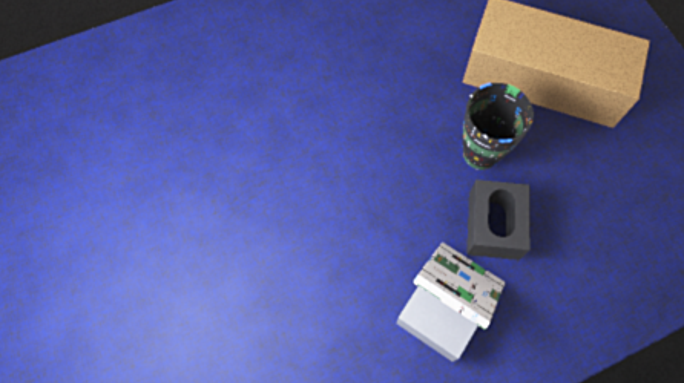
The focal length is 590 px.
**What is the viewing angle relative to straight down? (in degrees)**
20°

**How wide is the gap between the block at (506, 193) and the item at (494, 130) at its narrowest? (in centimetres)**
2.8 cm

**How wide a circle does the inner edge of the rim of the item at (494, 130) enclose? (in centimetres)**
7.6 cm

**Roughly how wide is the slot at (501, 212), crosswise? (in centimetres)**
3.5 cm

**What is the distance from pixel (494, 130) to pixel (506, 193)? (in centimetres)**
10.0 cm

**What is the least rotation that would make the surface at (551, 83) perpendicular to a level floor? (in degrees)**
0°

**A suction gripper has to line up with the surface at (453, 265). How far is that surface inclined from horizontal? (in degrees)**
49°

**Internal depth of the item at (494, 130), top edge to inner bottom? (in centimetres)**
12.4 cm

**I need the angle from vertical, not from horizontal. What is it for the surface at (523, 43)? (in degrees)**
90°

